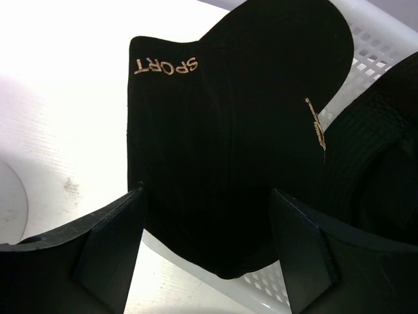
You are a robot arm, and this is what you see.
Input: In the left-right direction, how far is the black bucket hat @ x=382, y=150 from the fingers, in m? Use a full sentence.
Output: I need to move sideways to line up with the black bucket hat @ x=382, y=150, and the move is 0.163 metres right.
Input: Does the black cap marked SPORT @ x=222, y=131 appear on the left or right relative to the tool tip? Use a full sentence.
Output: For alignment with the black cap marked SPORT @ x=222, y=131, the direction of travel is right.
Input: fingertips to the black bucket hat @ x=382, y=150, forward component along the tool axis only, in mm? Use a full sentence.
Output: The gripper's remaining advance to be level with the black bucket hat @ x=382, y=150 is 72 millimetres.
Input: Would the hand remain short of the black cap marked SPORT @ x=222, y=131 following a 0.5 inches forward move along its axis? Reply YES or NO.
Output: YES
